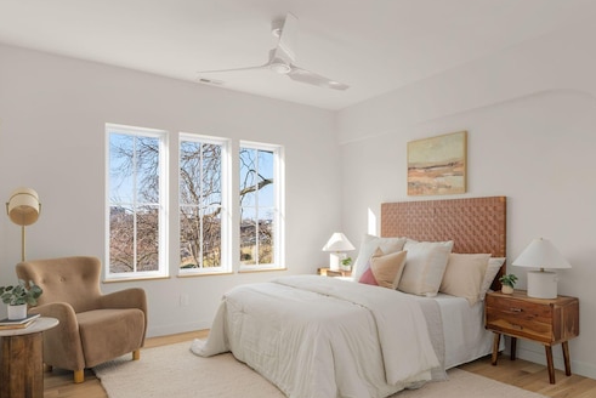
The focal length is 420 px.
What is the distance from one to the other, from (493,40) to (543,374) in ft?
9.21

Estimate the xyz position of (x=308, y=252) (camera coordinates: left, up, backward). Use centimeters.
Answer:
(-16, -73, -569)

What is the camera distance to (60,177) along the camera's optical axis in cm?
422

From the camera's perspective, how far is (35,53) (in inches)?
164

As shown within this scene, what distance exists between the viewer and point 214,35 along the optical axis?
368 cm

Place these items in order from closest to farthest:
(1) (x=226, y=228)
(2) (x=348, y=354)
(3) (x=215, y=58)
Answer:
(2) (x=348, y=354) → (3) (x=215, y=58) → (1) (x=226, y=228)

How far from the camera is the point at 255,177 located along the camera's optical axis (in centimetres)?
550

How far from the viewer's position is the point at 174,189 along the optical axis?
479cm

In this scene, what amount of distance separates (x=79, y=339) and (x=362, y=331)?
7.02 ft

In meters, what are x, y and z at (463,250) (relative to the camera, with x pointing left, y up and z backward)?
(-1.67, -0.52, -4.14)

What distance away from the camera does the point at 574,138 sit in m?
3.35

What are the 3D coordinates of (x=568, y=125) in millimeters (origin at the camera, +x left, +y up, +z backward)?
(-2249, 609, -3398)

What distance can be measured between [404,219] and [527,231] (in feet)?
4.78

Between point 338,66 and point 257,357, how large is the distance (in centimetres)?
283

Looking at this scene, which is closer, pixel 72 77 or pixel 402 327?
pixel 402 327

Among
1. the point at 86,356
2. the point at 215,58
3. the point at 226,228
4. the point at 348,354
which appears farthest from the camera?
the point at 226,228

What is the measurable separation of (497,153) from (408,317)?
6.35ft

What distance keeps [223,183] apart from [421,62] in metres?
2.64

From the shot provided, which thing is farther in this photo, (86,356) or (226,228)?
(226,228)

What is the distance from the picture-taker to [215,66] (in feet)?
14.4

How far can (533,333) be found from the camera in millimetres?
3084

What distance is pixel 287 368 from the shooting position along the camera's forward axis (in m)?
2.94

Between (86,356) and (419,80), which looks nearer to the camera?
(86,356)
